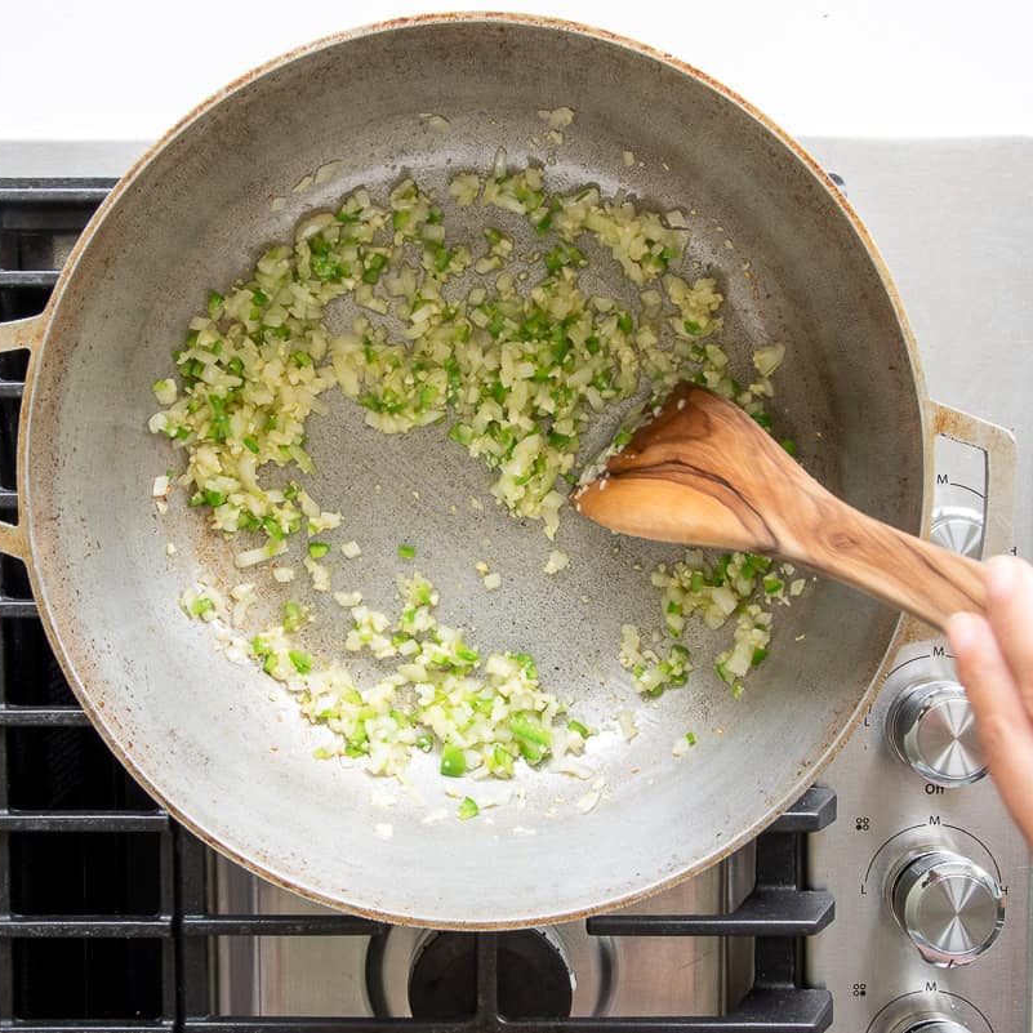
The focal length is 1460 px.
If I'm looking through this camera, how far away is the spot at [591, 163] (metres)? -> 0.63 m
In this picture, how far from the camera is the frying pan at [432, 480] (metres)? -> 0.65 m
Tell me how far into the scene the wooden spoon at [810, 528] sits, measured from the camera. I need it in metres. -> 0.53 m
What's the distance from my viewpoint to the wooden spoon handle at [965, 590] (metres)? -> 0.48 m
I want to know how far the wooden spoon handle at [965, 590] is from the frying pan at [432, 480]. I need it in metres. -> 0.25 m
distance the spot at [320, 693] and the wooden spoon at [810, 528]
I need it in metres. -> 0.24 m
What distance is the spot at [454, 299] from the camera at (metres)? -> 0.65 m
